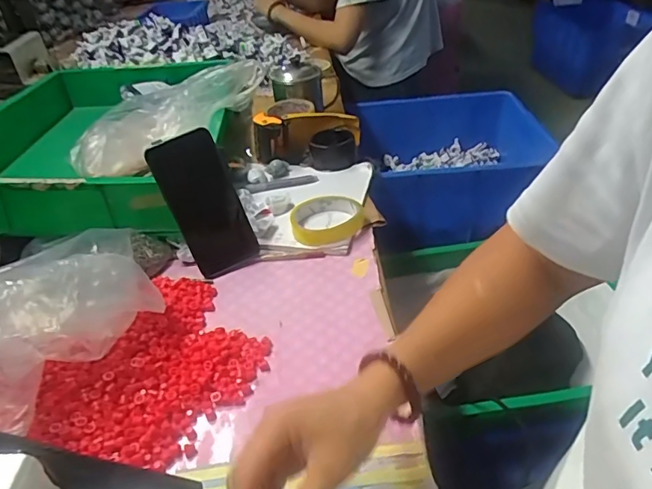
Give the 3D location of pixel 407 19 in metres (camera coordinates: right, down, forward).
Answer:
(0.245, -0.675, 1.496)

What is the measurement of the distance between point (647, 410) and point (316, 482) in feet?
0.579

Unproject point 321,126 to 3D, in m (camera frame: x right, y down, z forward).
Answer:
(-0.008, -0.197, 0.835)

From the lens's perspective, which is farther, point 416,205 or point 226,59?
point 226,59

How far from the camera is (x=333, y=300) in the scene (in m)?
0.557

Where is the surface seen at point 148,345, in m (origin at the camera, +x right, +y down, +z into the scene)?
(-0.180, 0.102, 0.505)

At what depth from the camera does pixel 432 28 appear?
1597 millimetres

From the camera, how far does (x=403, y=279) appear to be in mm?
971

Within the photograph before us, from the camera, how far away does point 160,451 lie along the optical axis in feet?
1.381

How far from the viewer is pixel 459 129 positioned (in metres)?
1.491

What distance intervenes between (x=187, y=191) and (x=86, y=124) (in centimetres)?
55.3

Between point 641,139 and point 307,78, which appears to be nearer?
point 641,139

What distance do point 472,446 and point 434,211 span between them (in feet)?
1.863

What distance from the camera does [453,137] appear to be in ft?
4.887

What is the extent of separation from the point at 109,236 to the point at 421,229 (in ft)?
2.477

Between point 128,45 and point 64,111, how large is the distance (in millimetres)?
504

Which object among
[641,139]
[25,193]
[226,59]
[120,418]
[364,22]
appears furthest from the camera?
[364,22]

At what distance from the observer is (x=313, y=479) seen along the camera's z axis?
0.952 feet

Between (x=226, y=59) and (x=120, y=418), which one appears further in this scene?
(x=226, y=59)

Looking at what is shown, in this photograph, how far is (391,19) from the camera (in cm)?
149.8

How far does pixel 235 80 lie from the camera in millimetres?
824

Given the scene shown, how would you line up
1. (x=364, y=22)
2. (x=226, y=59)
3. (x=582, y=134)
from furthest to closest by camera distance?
1. (x=364, y=22)
2. (x=226, y=59)
3. (x=582, y=134)

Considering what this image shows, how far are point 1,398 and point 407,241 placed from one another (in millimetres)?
907
